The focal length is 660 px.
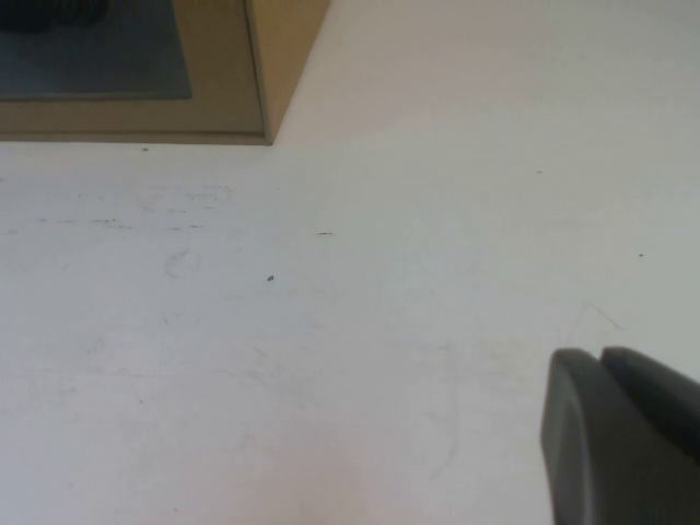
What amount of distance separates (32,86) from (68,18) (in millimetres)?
64

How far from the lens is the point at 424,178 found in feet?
1.357

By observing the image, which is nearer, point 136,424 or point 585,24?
point 136,424

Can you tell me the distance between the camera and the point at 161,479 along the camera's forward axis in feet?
0.863

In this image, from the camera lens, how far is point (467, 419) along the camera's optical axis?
0.273m

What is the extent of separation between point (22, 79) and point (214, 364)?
28.0 centimetres

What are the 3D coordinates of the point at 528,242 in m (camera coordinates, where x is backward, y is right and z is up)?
(-0.357, 0.101, 0.015)

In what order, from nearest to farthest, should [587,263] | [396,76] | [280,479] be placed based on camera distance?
[280,479] → [587,263] → [396,76]

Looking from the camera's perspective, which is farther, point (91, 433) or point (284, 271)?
point (284, 271)

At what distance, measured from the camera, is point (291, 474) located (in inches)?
10.25

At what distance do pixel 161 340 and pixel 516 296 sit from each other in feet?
0.575

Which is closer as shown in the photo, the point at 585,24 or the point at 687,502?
the point at 687,502

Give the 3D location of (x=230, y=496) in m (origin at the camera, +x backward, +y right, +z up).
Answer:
(-0.255, -0.043, -0.087)

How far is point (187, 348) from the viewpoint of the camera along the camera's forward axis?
317mm

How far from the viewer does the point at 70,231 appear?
399 mm

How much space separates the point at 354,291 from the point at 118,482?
5.56 inches

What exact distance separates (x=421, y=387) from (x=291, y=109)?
0.926 feet

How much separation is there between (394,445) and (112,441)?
0.118m

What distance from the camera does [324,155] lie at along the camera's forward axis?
0.444 meters

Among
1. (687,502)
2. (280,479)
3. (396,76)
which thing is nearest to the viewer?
(687,502)

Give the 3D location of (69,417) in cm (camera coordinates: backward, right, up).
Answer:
(-29.1, -11.8, -6.4)

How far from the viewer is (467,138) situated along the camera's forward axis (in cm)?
44.6

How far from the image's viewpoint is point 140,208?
0.413m
